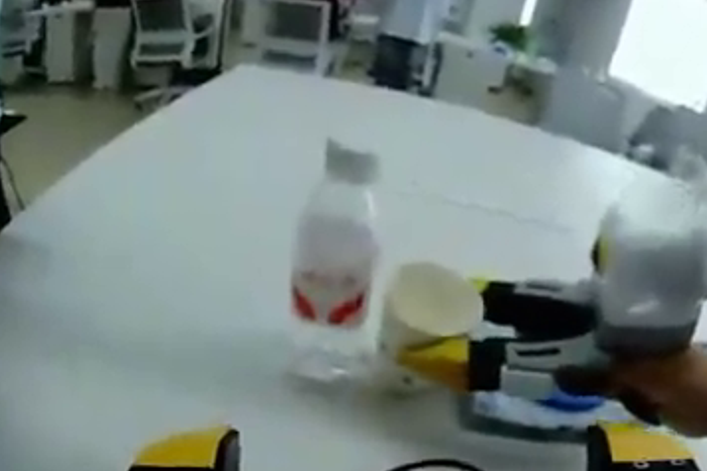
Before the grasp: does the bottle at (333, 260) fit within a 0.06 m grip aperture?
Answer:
Yes.
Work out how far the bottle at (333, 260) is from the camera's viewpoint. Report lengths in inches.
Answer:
From where the picture was taken, the bottle at (333, 260) is about 9.3 in away.
